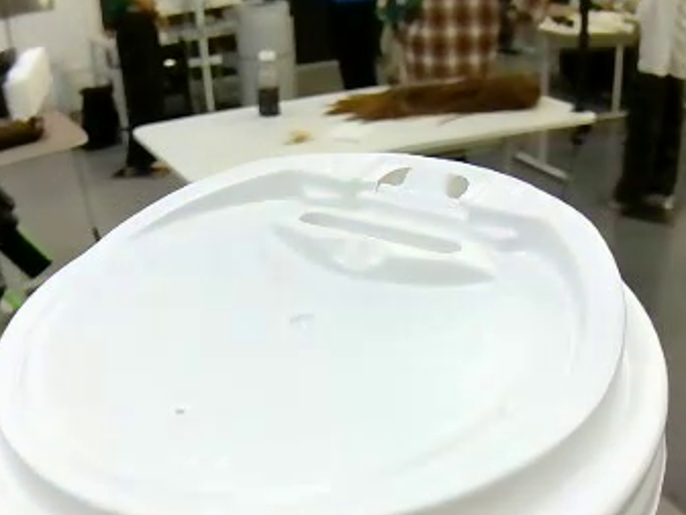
Of the point at 540,125 and the point at 625,203, the one in front from the camera's view is the point at 540,125.
By my estimate, the point at 125,13 is 4.05 m from the camera.
Of the pair the point at 638,97 and the point at 170,82, the one farther out is the point at 170,82.
